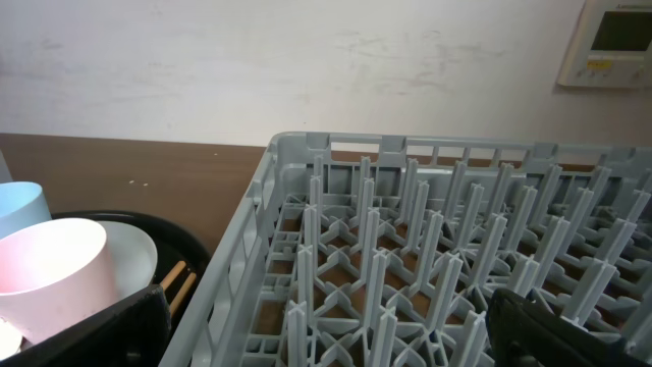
1. What's the forward offset of the pink cup from the fingertips along the tool axis?
About 98 millimeters.
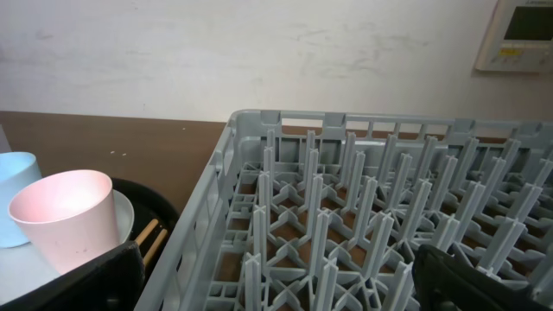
2. What's the forward offset of the thin wooden chopstick @ (147, 231) from the fingertips along the tool axis?
About 187 millimeters.
